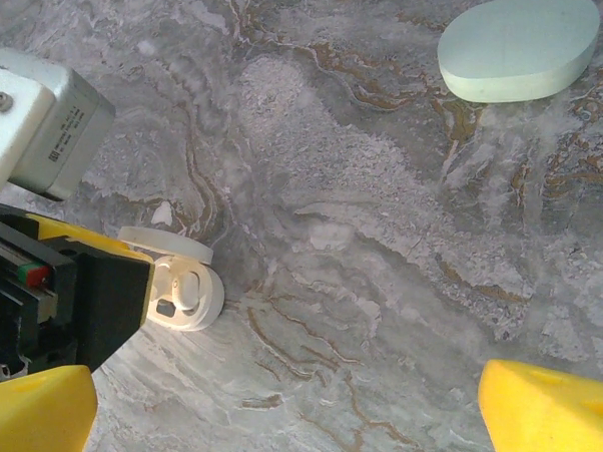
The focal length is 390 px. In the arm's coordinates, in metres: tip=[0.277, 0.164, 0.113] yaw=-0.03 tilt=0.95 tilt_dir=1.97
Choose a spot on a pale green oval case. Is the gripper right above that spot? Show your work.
Pale green oval case: at (518, 44)
Where the gripper would land: (399, 385)
Error right in the image: about 0.075 m
Error up in the image: about 0.128 m
Image right, in the arm's axes = (cos(yaw), sin(yaw)) = (cos(-0.03), sin(-0.03)) = (1.000, -0.030)
Image up, in the arm's axes = (-sin(yaw), cos(yaw)) = (0.030, 1.000)
Move = error right * image right + error up * image up = 0.075 * (1.000, -0.030) + 0.128 * (0.030, 1.000) = (0.079, 0.126) m
New position = tip + move = (0.277, 0.164) + (0.079, 0.126) = (0.356, 0.290) m
Distance to move = sqrt(0.079^2 + 0.126^2) = 0.149 m
Lined up (within 0.02 m)? 0.149 >= 0.02, so no
